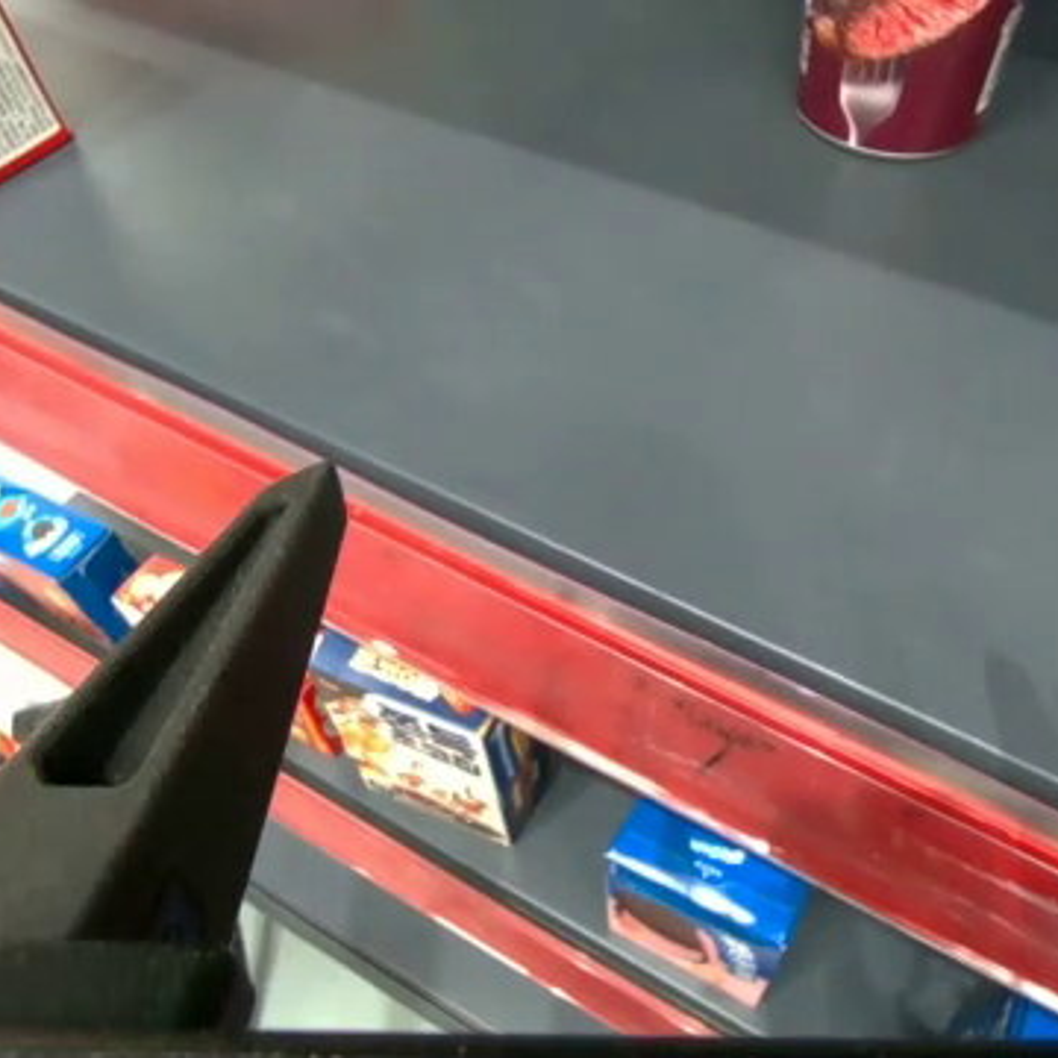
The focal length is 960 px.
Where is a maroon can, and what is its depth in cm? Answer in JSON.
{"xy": [900, 57], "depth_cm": 32.1}
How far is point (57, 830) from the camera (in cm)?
7.0
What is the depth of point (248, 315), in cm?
30.0
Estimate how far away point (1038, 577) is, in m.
0.26
